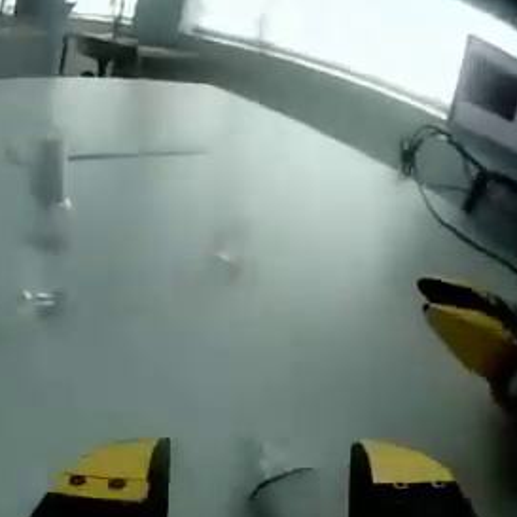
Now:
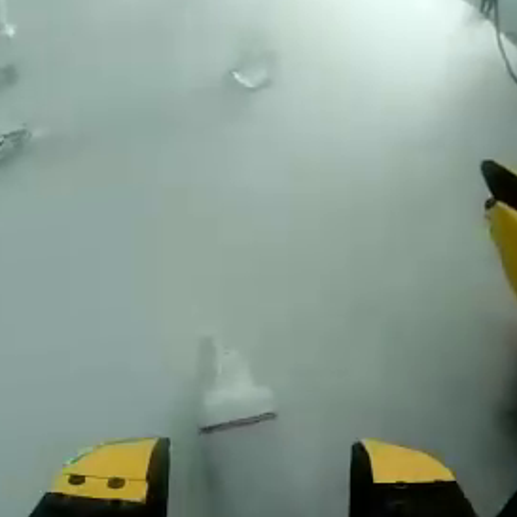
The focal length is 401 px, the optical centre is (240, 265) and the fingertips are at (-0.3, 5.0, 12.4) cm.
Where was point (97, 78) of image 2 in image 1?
[110, 259]
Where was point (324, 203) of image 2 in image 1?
[305, 338]
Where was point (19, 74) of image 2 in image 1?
[67, 246]
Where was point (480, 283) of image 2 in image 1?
[443, 376]
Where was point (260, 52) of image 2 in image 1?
[232, 234]
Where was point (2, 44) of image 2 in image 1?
[60, 215]
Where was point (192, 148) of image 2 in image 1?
[194, 308]
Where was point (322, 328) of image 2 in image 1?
[325, 425]
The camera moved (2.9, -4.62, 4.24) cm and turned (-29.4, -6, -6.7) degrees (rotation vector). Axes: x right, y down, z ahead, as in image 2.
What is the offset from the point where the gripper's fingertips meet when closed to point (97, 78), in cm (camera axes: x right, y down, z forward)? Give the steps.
In image 1: (110, 259)
Lens distortion: too large to triangulate
Estimated depth ≈ 22.1 cm
Right of the camera ≈ -9.0 cm
Down from the camera ≈ -11.8 cm
From the fingertips = (right, down, depth) - fingertips = (-9.0, -11.8, 22.1) - (-0.3, 5.0, 12.4) = (-8.7, -16.8, 9.7) cm
If I closed now, would that point be between the fingertips? no
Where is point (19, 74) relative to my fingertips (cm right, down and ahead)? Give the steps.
In image 1: (67, 246)
Lens distortion: too large to triangulate
Estimated depth ≈ 21.0 cm
Right of the camera ≈ -14.4 cm
Down from the camera ≈ -12.4 cm
From the fingertips = (right, down, depth) - fingertips = (-14.4, -12.4, 21.0) - (-0.3, 5.0, 12.4) = (-14.1, -17.4, 8.6) cm
If I closed now, would that point be between the fingertips? no
